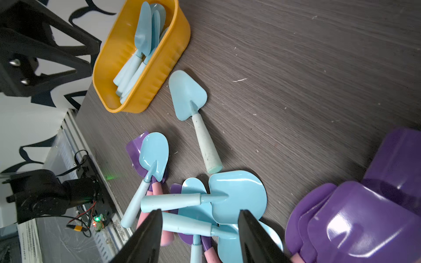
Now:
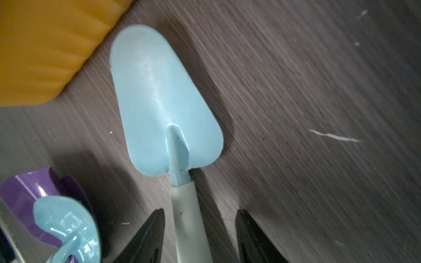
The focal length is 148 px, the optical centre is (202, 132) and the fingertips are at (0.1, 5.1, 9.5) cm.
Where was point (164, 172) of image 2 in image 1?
[189, 116]
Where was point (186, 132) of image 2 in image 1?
[195, 99]
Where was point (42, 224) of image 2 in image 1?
[140, 161]
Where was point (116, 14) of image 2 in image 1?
[169, 71]
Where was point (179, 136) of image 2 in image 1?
[193, 102]
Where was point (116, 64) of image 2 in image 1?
[171, 83]
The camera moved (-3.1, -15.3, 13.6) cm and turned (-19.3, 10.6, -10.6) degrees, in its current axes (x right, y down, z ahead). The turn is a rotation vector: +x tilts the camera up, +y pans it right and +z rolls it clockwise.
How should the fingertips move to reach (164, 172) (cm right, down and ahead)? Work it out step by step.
In image 1: (189, 116)
Lens distortion: small
With the camera's turn undone = (189, 116) rotated by (19.3, -10.6, 10.6) degrees = (166, 55)
Shift in y = 55 − 172 = -117 px
Pixels from centre = 55 − 132 = -77 px
Depth = (focal length × move down − pixels from centre × move ahead) / shift = (148 × (-15.3) − (-77) × 13.6) / (-117) = (-2264.4 − (-1047.2)) / (-117) = -1217.2 / (-117) = 10.4 cm
Right of the camera ≈ -2.6 cm
Down from the camera ≈ 2.6 cm
Offset = (right, down, depth) − fingertips = (-2.6, 2.6, 10.4) − (0.1, 5.1, 9.5) = (-2.7, -2.5, 0.9) cm
Would the fingertips close on that exact spot? no
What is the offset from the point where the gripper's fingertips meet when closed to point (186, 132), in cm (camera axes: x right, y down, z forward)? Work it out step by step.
In image 1: (195, 99)
Lens distortion: small, but non-square pixels can throw off triangulation
Depth by eye ≈ 9.4 cm
Right of the camera = (x − centre x) × depth / focal length = (186 − 202) × 9.4 / 148 = -1.0 cm
Down from the camera = (y − centre y) × depth / focal length = (132 − 132) × 9.4 / 148 = 0.0 cm
Offset = (right, down, depth) − fingertips = (-1.0, 0.0, 9.4) − (0.1, 5.1, 9.5) = (-1.1, -5.1, -0.1) cm
Would the fingertips close on that exact spot? no
